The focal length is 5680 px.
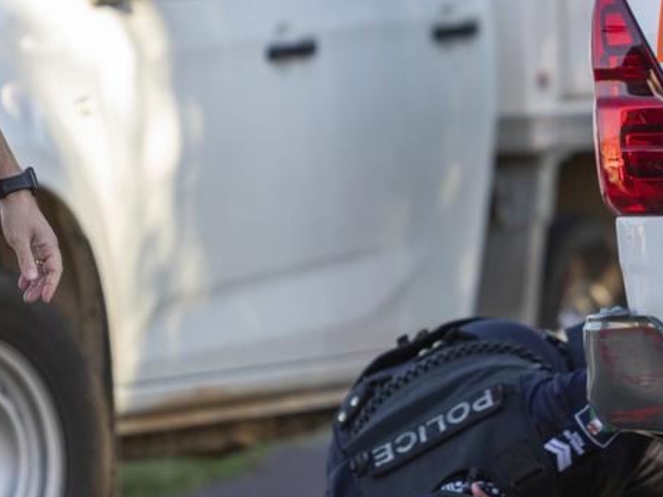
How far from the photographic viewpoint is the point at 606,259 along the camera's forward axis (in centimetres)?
1775

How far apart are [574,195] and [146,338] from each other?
133 inches

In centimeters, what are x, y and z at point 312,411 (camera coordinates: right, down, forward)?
(-5, 46, 1600)

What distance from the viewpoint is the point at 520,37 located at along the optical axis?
1652 cm

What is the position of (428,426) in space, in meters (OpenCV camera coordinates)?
(0.18, 0.32, 10.33)

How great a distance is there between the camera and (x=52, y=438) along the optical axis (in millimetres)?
13604

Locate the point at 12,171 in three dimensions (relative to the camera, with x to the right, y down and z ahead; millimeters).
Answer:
(-523, -127, 9327)

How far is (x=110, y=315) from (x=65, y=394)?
567 millimetres

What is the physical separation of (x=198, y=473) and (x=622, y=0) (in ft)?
43.3

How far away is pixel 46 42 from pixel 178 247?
974mm

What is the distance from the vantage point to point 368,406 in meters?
10.6

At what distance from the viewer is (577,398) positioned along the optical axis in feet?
33.4

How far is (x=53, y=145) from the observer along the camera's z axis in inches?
536

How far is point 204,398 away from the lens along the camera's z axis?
14.9 metres

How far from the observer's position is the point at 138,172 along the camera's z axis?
555 inches

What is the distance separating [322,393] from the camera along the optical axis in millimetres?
15613
